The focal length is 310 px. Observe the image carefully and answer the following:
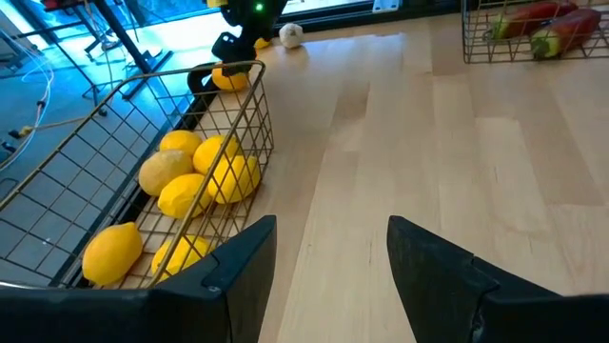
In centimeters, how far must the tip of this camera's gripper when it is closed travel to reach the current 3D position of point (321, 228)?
23.1

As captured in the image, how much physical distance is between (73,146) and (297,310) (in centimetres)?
257.8

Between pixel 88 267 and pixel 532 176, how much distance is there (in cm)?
47.9

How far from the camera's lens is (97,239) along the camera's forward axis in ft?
1.118

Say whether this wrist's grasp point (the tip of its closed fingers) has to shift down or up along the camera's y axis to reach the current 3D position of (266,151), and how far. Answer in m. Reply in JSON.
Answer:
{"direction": "up", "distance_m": 0.051}

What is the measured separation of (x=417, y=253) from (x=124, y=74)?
3.497 meters

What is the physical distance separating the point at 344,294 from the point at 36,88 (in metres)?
4.302

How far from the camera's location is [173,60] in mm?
3031

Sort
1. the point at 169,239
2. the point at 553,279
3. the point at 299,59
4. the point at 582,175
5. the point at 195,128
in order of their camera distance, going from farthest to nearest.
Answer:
the point at 299,59
the point at 195,128
the point at 169,239
the point at 582,175
the point at 553,279

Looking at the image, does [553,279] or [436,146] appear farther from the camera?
[436,146]

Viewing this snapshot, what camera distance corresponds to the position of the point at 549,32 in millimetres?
413

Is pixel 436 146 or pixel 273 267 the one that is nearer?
pixel 273 267

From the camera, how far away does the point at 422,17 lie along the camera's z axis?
1.935ft

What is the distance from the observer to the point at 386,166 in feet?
1.223

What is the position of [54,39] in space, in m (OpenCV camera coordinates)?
(-2.892, -1.543, 3.490)

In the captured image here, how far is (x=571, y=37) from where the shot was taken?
40.7 centimetres

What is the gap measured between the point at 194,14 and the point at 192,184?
387.0 cm

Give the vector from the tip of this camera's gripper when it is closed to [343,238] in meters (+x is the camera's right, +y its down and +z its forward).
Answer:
(0.028, 0.048, 0.212)

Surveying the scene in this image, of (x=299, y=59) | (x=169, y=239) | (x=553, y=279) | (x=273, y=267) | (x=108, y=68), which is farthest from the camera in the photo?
(x=108, y=68)

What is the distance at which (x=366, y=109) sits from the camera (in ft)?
1.486

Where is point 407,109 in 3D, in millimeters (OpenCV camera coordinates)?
(141, -91, 431)

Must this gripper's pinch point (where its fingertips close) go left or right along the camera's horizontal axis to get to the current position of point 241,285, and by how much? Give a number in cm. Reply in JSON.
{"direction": "left", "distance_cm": 2.4}

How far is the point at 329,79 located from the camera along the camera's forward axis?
52.6cm

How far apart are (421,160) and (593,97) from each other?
0.221 metres

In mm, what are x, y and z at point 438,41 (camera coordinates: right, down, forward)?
(224, -228, 524)

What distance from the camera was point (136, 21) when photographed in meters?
3.525

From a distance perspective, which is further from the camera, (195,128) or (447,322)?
(195,128)
